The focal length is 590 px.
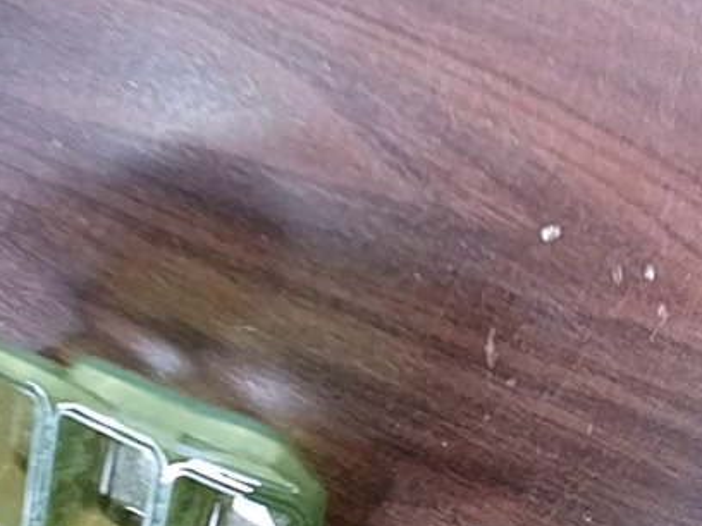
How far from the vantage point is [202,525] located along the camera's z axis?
0.346ft

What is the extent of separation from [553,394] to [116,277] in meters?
0.10

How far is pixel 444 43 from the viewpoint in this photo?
0.11 m

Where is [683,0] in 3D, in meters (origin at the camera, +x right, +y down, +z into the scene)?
(0.073, -0.056, 0.104)

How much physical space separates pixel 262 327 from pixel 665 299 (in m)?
0.08

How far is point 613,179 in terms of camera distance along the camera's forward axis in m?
0.11

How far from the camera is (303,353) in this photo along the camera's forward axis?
116mm

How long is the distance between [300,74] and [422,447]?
81 millimetres

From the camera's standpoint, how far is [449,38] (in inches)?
4.50

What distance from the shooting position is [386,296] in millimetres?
114

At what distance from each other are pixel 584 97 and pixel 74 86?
0.395 feet

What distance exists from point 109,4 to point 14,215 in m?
0.06

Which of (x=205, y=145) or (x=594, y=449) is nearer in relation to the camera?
(x=594, y=449)

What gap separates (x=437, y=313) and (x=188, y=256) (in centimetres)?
5.4

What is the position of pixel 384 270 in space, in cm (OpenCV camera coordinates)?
(0.7, 0.2, 11.4)

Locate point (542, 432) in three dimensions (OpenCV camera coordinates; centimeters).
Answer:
(3.7, 3.3, 10.6)

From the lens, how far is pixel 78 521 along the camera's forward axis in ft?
0.38

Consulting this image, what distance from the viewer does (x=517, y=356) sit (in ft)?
0.35

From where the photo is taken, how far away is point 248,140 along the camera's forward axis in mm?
122

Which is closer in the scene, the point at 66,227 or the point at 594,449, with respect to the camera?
the point at 594,449
